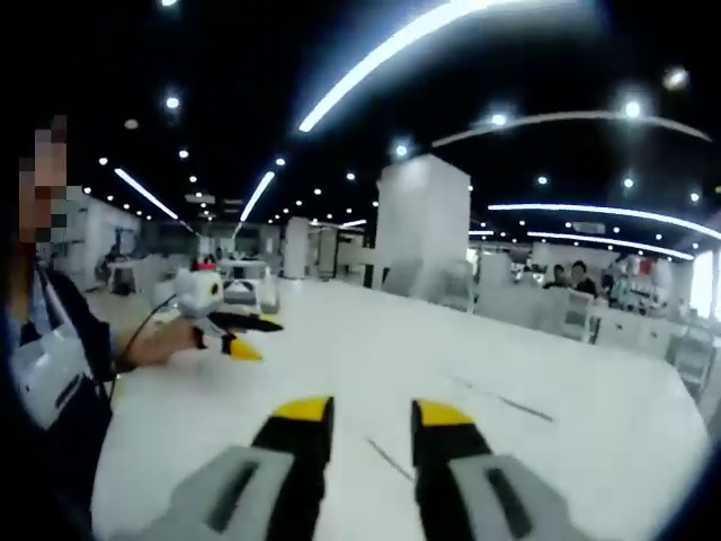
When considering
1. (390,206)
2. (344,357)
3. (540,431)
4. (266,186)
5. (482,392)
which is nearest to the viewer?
(540,431)

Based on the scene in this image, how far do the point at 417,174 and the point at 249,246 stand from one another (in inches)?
169.08

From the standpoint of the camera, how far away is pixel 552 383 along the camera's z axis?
1.076 ft

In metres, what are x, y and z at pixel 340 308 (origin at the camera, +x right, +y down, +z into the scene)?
(-0.101, 0.084, 0.874)

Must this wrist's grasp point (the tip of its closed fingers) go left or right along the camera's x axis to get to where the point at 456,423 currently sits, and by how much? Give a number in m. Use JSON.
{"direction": "right", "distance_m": 0.025}

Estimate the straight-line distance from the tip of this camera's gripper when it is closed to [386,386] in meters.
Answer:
0.253

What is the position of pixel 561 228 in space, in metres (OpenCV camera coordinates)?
(4.454, -1.325, 3.988)

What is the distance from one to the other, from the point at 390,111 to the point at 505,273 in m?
2.161

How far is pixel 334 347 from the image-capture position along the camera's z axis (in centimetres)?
50.0

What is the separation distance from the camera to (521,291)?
0.923m

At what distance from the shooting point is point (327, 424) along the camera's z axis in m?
0.084

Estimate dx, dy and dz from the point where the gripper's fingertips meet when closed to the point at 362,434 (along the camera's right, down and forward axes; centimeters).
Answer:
(-1.8, 12.0, 11.2)

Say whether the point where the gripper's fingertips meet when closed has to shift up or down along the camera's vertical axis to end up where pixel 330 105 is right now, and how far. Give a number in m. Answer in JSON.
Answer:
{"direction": "up", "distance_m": 1.761}

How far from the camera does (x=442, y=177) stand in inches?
103.68

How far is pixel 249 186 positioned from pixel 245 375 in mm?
4437

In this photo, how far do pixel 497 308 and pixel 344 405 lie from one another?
980mm

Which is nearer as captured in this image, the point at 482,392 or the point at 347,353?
the point at 482,392

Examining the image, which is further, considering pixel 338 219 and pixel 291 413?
pixel 338 219

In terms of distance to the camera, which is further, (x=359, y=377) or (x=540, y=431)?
(x=359, y=377)

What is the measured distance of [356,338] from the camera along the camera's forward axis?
0.568 meters

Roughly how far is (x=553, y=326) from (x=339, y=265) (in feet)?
15.667

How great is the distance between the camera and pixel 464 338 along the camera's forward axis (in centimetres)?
60.5

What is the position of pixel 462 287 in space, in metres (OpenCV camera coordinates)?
(0.948, 0.023, 2.252)

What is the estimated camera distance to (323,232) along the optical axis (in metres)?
5.251

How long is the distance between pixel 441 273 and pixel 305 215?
12.260 ft

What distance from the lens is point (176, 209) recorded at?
4030 millimetres

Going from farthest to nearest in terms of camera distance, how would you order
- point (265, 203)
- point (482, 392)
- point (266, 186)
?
point (265, 203)
point (266, 186)
point (482, 392)
